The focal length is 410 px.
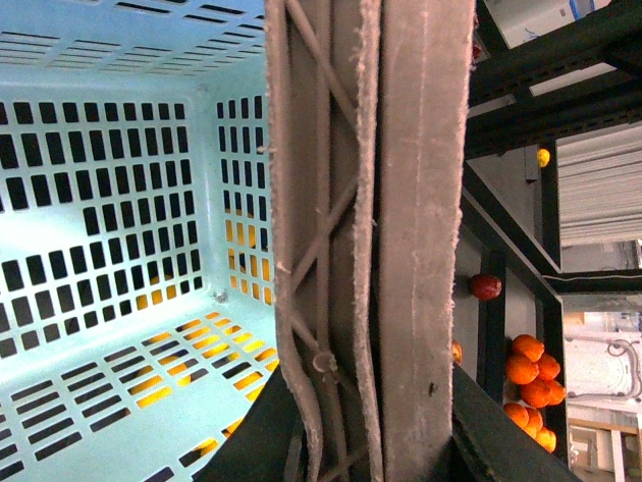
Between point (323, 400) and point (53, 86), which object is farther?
point (53, 86)

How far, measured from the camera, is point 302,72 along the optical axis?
2.73 inches

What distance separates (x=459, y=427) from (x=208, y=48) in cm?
24.0

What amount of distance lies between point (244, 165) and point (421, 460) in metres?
0.290

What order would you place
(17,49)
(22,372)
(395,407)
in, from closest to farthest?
(395,407)
(17,49)
(22,372)

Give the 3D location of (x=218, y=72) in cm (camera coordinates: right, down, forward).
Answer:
(-7.4, -12.2, 29.6)

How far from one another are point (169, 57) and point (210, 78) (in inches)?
2.30

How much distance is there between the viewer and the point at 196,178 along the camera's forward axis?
1.143 feet

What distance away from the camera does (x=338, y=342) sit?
0.234 feet

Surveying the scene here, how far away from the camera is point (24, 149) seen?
0.257 meters

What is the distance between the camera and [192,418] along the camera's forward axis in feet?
0.846

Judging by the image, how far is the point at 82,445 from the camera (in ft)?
0.777

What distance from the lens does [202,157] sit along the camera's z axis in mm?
346

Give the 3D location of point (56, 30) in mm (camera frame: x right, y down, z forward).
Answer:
(-118, -94, 182)

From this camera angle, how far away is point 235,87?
303mm

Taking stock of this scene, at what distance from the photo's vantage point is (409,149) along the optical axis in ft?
0.218

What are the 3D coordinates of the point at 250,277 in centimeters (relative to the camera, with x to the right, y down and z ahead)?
(-6.2, 3.2, 35.4)

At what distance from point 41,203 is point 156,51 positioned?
130 mm

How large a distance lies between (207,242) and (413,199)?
321mm

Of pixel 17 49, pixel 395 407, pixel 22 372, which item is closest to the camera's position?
pixel 395 407

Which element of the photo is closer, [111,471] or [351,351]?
[351,351]

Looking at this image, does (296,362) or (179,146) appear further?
(179,146)

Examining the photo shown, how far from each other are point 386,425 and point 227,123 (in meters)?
0.296
